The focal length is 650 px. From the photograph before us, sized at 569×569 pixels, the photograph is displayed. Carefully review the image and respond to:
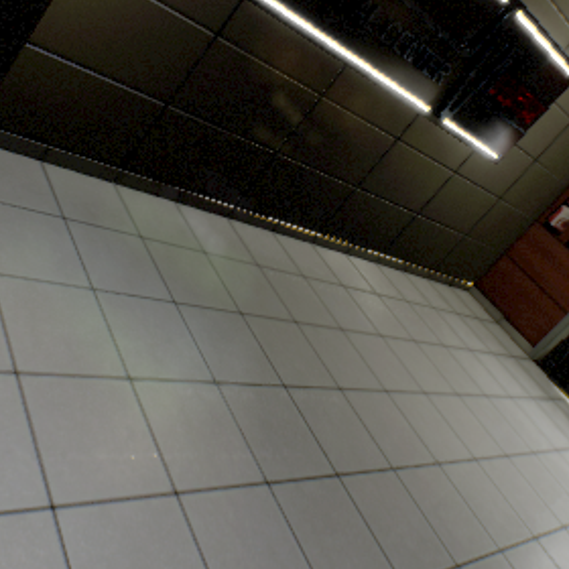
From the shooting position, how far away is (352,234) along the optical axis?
18.6ft

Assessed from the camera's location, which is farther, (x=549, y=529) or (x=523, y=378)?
(x=523, y=378)

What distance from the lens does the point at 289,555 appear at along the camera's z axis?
2.65m

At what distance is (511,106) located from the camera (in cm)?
532

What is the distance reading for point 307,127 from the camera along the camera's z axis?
4.39m

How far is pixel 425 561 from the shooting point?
10.6ft

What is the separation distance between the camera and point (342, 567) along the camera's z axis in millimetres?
2802

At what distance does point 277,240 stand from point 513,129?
239cm

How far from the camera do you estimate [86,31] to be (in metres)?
3.06

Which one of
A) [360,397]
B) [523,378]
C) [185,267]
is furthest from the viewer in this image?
[523,378]

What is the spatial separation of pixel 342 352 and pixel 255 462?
4.86ft

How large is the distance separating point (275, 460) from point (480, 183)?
4046 millimetres

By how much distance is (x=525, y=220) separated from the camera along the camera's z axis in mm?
7198

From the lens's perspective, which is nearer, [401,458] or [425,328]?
[401,458]

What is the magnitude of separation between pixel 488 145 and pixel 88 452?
177 inches

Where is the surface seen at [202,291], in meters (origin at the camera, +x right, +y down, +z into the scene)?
(-0.46, 0.02, 3.64)

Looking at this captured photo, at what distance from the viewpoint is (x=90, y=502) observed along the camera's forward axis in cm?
219

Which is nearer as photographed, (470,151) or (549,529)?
(549,529)

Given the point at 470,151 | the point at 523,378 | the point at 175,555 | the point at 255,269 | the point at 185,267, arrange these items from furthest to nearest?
1. the point at 523,378
2. the point at 470,151
3. the point at 255,269
4. the point at 185,267
5. the point at 175,555

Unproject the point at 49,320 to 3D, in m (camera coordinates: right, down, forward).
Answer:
(-0.95, 0.13, 2.65)

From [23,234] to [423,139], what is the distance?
337cm

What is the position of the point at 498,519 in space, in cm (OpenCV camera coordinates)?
(118, 126, 401)

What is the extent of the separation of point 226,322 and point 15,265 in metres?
1.21
